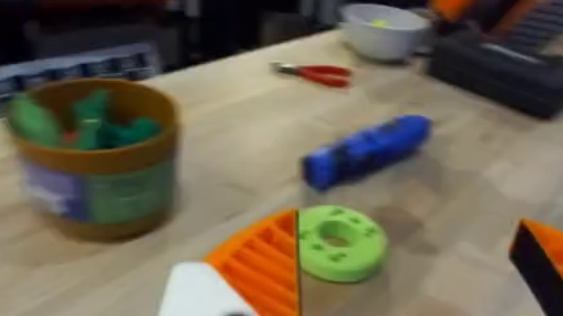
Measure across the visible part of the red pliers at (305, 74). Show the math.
Actual size ≈ 10.7 cm
Opposite edges: (283, 73), (348, 77)
Apparent size = √((348 − 283)² + (77 − 73)²) = 65 px
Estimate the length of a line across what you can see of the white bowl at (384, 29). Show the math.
Actual size ≈ 14.3 cm
Opposite edges: (341, 26), (421, 39)
Apparent size = √((421 − 341)² + (39 − 26)²) = 81 px
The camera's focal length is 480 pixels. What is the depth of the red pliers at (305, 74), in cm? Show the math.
Distance from the camera = focal length × actual size ÷ apparent size = 480 × 10.7 ÷ 65 = 79.0 cm
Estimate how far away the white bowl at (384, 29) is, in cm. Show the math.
Distance from the camera = focal length × actual size ÷ apparent size = 480 × 14.3 ÷ 81 = 84.7 cm
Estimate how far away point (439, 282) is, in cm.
42.9
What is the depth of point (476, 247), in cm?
47.6
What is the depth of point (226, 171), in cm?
53.1
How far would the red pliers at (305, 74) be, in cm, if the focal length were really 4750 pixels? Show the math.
Distance from the camera = focal length × actual size ÷ apparent size = 4750 × 10.7 ÷ 65 = 781.9 cm
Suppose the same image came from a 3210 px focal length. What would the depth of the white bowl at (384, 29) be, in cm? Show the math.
Distance from the camera = focal length × actual size ÷ apparent size = 3210 × 14.3 ÷ 81 = 566.7 cm
